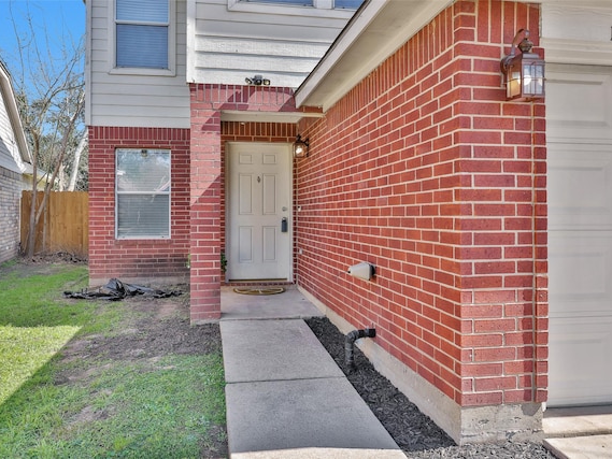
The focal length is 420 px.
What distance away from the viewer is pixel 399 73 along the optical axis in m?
3.06

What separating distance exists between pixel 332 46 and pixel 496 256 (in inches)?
86.9

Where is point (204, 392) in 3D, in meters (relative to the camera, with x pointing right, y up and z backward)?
(-0.73, -1.17, -3.02)

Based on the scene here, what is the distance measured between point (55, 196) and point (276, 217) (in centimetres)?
753

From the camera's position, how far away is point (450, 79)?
94.0 inches

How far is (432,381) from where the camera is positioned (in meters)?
2.59

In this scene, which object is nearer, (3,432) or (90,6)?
(3,432)

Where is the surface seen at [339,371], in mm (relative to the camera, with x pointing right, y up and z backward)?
(253, -1087, -3259)

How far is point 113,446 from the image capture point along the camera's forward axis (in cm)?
231

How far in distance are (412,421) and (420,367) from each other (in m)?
0.33

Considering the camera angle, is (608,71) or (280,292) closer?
(608,71)

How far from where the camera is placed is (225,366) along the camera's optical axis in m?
3.33

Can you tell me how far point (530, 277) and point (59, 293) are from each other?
671cm

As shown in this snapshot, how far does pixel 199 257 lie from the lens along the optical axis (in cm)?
472

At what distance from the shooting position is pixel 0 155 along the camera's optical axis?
957 cm

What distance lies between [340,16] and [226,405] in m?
5.03

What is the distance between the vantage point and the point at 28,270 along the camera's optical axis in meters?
8.98

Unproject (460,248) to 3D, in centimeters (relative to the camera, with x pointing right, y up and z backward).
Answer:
(82, -10, -229)

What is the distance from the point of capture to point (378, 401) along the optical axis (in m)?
2.91

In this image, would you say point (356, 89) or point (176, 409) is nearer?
point (176, 409)

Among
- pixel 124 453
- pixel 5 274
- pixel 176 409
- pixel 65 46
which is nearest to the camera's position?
pixel 124 453

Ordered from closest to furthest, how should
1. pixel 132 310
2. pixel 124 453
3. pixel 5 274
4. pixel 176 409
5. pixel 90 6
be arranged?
pixel 124 453
pixel 176 409
pixel 132 310
pixel 90 6
pixel 5 274

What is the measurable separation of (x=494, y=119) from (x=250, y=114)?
10.8ft
